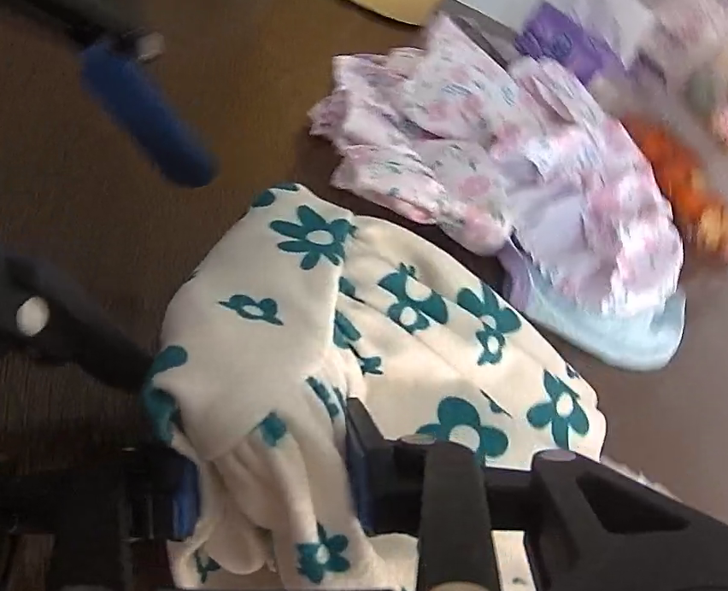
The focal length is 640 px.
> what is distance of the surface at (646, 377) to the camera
35.1cm.
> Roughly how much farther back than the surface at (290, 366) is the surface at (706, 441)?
22.5cm.
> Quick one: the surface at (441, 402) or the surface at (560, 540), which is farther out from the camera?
The surface at (441, 402).
